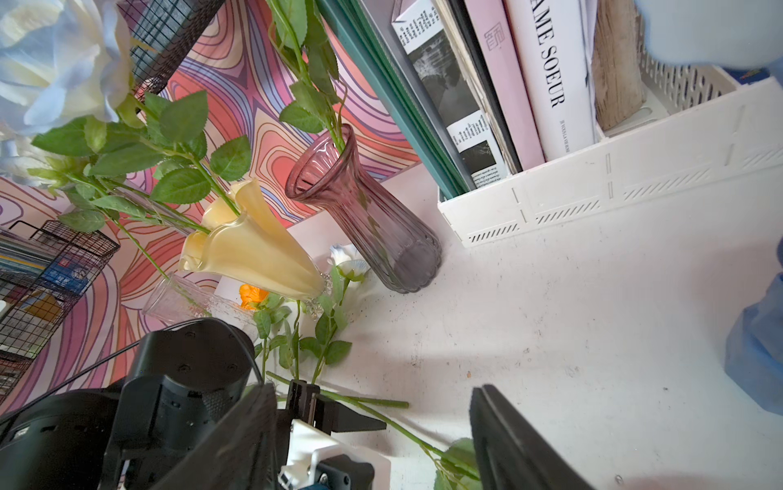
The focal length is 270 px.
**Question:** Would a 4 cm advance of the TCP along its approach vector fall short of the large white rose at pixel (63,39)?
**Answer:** Yep.

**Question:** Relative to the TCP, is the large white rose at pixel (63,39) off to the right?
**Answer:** Nope.

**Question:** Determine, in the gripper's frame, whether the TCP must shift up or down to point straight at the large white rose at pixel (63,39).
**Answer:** Up.

